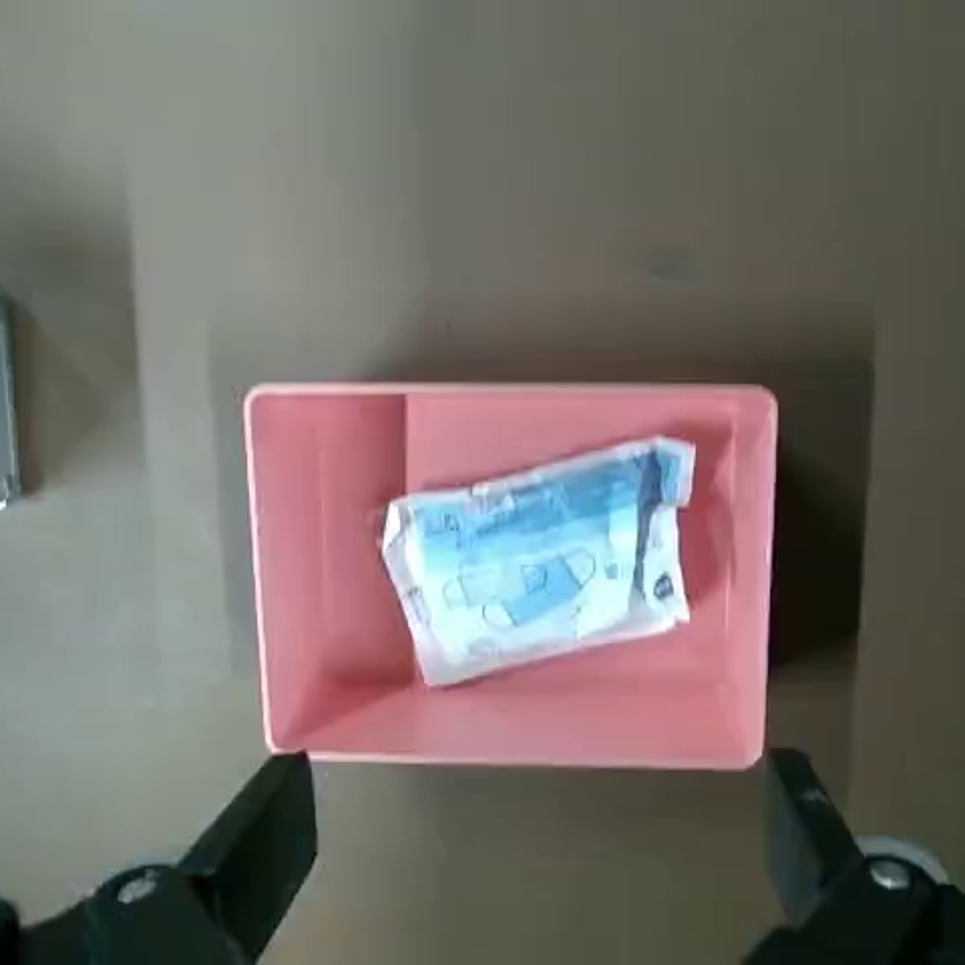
right of the claw: the packet? Write 1 for yes and 0 for no.

0

After going 10 in forward, am I still short of the packet? Write 1 for yes and 0 for no.

1

